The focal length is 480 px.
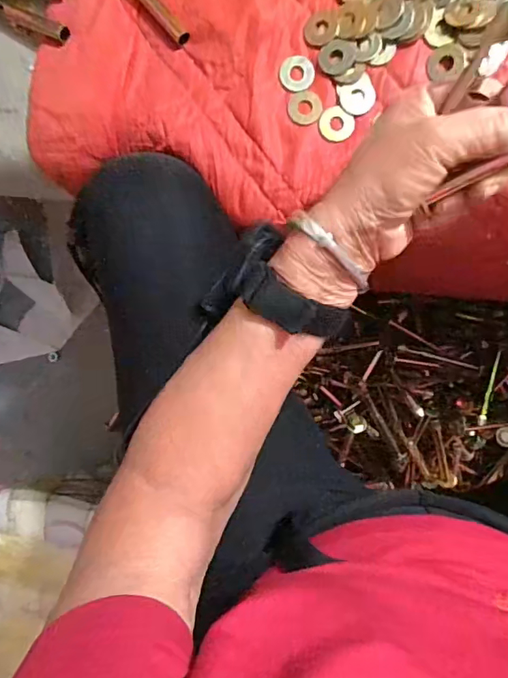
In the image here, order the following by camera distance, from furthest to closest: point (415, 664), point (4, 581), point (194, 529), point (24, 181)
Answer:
point (4, 581)
point (24, 181)
point (194, 529)
point (415, 664)

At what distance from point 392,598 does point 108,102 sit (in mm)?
384

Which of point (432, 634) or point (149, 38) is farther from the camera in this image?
point (149, 38)

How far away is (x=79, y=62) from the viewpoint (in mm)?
373

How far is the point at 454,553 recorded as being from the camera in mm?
307

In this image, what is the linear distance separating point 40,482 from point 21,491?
0.024 m

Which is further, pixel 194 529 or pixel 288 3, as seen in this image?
pixel 288 3

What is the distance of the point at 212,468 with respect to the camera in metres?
0.288

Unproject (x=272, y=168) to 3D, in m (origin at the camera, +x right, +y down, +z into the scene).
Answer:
(0.013, -0.124, 0.351)

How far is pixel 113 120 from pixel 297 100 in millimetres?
137

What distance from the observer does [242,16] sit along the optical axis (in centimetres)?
35.5

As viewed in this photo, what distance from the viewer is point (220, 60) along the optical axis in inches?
14.08

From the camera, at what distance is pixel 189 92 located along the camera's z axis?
35.7 centimetres

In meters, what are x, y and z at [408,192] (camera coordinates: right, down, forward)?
(0.079, -0.074, 0.245)

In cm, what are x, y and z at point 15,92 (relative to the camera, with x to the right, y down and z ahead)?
(-19.1, -19.6, 39.0)

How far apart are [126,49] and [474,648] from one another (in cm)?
44.5

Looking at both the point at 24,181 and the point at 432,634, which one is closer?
the point at 432,634

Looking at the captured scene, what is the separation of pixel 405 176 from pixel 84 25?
292mm

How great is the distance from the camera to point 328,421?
0.655m

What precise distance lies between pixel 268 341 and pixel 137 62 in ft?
0.808

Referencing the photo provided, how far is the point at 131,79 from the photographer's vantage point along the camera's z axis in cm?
36.3

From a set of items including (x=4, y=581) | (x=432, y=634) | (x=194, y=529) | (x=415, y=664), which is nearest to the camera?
(x=415, y=664)

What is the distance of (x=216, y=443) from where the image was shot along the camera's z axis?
0.287 m
